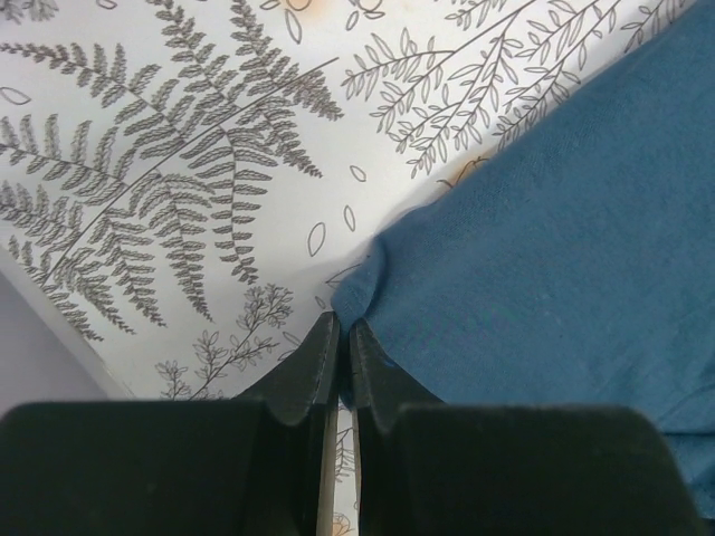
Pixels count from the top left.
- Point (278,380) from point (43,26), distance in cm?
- 12 cm
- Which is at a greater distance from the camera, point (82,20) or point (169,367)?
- Point (169,367)
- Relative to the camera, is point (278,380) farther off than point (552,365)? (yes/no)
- No
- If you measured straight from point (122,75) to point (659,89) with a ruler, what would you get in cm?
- 16 cm
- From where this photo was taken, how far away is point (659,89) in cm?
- 13 cm
